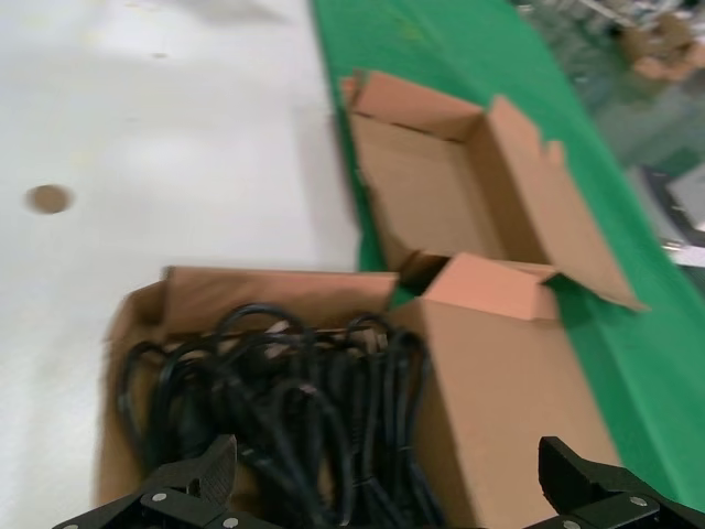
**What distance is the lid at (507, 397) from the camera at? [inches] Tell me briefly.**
The scene depth at the lid at (507, 397) is 15.1 inches.

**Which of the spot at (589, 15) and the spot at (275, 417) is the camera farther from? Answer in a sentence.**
Of the spot at (589, 15) and the spot at (275, 417), the camera is farther from the spot at (589, 15).

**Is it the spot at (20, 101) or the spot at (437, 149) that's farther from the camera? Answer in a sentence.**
Of the spot at (20, 101) and the spot at (437, 149), the one sitting further away is the spot at (437, 149).

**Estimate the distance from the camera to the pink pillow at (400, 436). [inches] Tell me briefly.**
I don't see a pink pillow.

